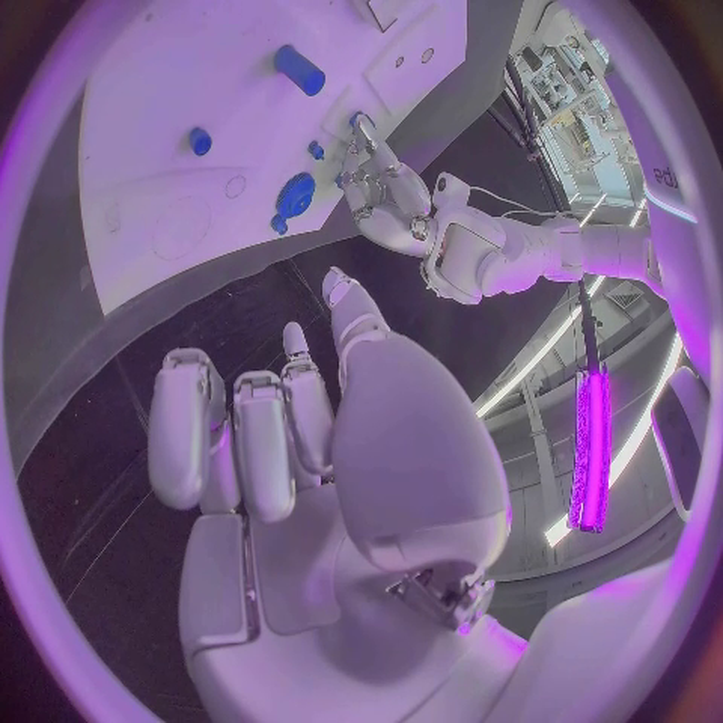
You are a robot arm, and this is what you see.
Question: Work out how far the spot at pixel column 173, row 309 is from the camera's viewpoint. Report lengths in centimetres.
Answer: It's about 21.7 centimetres away.

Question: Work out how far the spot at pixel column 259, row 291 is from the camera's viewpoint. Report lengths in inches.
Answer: The spot at pixel column 259, row 291 sits about 29.3 inches away.

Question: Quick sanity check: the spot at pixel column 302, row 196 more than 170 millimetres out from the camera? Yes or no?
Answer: Yes

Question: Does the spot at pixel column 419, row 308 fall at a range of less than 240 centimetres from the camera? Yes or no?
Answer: Yes

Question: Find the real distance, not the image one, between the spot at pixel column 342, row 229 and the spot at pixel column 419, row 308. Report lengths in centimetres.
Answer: That's roughly 63.2 centimetres.

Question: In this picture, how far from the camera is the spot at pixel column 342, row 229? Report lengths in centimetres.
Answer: Roughly 53.8 centimetres from the viewpoint.

